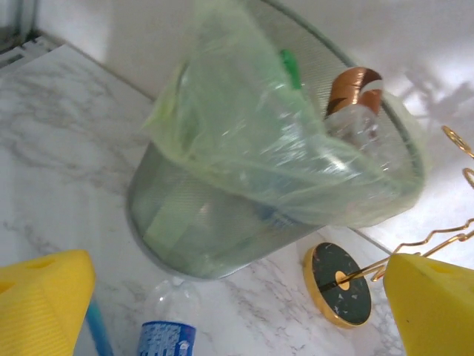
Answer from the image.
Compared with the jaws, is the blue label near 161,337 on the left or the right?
left
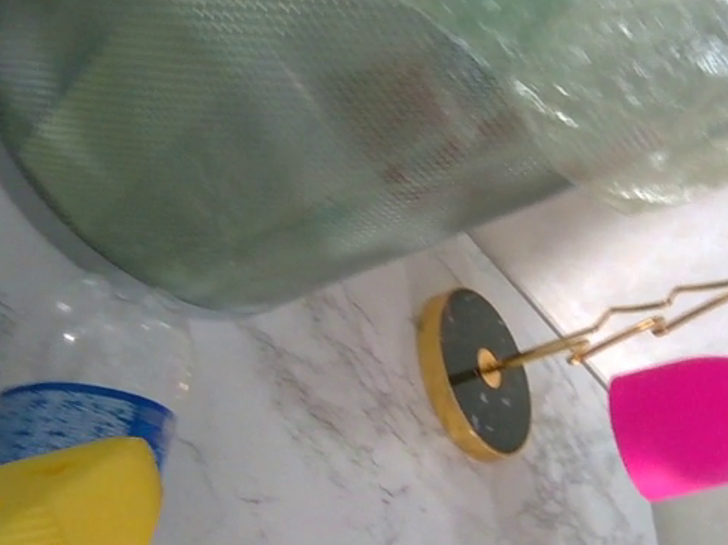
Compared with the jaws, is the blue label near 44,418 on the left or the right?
left
